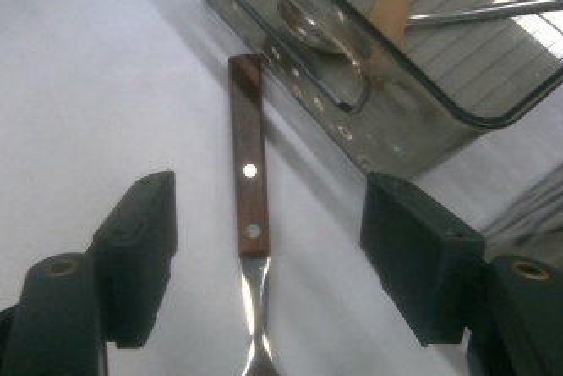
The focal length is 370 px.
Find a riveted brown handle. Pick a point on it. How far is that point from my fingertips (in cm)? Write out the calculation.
Where the fingertips would meet: at (265, 194), depth ≈ 11.2 cm
Riveted brown handle: at (245, 68), depth ≈ 18.1 cm
Forward = object depth - fingertip depth = 18.1 - 11.2 = 6.9 cm
Right of the fingertips ≈ -0.4 cm
Down from the fingertips ≈ -5.8 cm
Total distance = sqrt(forward^2 + right^2 + down^2) = sqrt(6.9^2 + (-0.4)^2 + (-5.8)^2) = 9.0 cm
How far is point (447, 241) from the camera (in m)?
0.068
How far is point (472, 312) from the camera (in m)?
0.069
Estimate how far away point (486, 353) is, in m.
0.063
